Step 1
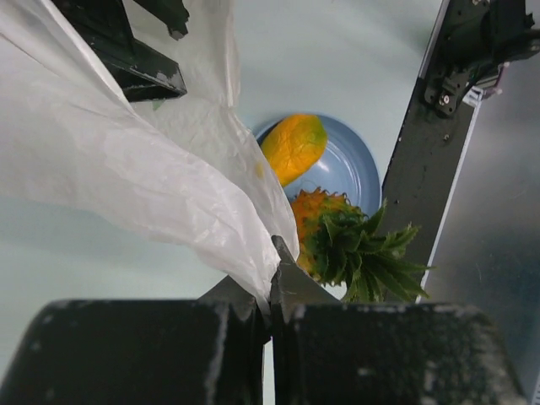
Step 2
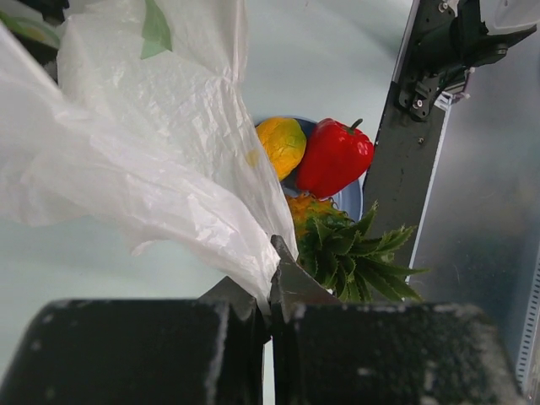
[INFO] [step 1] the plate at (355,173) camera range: 17 in
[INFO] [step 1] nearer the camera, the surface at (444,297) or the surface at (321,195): The surface at (321,195)
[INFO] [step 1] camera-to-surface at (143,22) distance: 9 in
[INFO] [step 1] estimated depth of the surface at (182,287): 15 in
